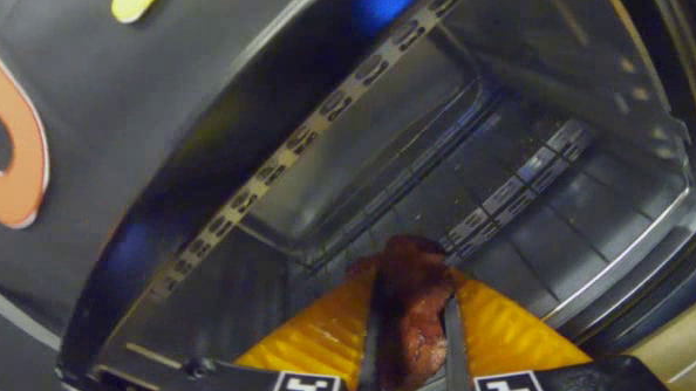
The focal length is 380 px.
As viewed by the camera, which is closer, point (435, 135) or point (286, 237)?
point (435, 135)

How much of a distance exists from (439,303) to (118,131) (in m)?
0.44

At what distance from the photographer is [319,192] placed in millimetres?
311

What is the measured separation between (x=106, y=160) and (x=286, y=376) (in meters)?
0.46

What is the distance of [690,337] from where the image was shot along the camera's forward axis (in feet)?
0.33

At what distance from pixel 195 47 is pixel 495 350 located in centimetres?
42.4

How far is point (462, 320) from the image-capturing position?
4.16 inches

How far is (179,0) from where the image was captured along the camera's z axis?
13.65 inches

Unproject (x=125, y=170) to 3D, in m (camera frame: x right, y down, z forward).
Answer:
(-0.287, -0.020, 0.421)

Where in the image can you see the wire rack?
(524, 192)

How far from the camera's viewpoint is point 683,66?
0.07 meters

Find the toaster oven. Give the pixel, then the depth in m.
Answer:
[479, 86], 0.255 m

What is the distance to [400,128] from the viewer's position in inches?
11.21

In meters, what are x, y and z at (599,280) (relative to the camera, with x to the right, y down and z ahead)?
(0.097, 0.045, 0.124)

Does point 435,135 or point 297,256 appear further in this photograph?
point 297,256

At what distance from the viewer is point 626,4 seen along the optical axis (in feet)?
0.21

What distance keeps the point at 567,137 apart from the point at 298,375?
17.8 centimetres

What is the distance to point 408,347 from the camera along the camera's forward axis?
0.11 meters
